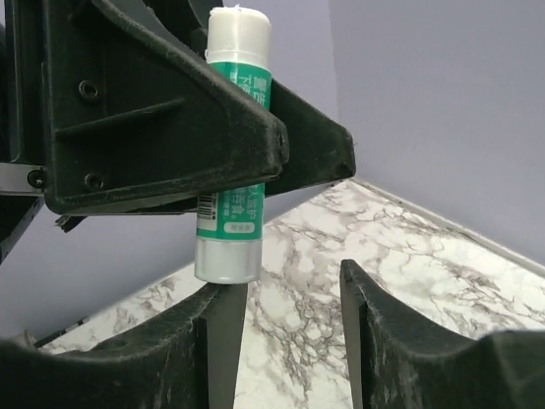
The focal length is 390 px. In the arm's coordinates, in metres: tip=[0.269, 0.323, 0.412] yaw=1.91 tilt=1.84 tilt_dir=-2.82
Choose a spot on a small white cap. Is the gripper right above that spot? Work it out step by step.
Small white cap: pixel (239, 31)
Spot straight below the gripper: (291, 269)
Error right in the picture ≈ -0.004 m
Error up in the picture ≈ -0.001 m
Picture right, in the arm's axes = (cos(yaw), sin(yaw)) = (cos(1.91), sin(1.91)) = (-0.333, 0.943)
Picture up, in the arm's axes = (-sin(yaw), cos(yaw)) = (-0.943, -0.333)
Move = error right × picture right + error up × picture up = -0.004 × (-0.333, 0.943) + (-0.001) × (-0.943, -0.333) = (0.002, -0.003) m
Goal = tip + move = (0.269, 0.323) + (0.002, -0.003) = (0.271, 0.320) m
Distance to move = √(0.002² + (-0.003)²) = 0.004 m
Lined up (within 0.02 m)? 0.004 < 0.02, so yes
